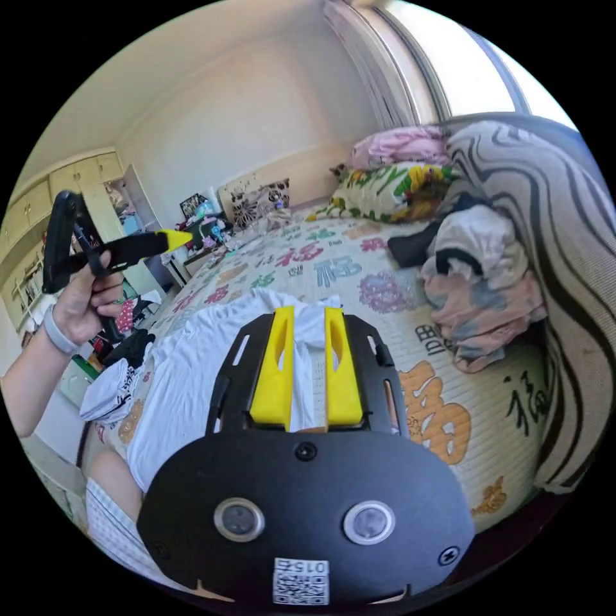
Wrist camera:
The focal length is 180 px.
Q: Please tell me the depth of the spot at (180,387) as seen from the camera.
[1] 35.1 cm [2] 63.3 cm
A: [1]
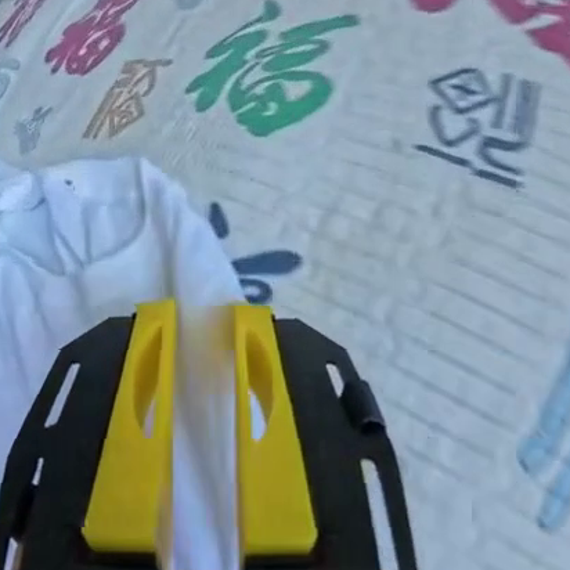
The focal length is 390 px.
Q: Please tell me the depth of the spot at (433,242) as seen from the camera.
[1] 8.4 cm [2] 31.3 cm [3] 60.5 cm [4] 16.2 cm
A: [4]
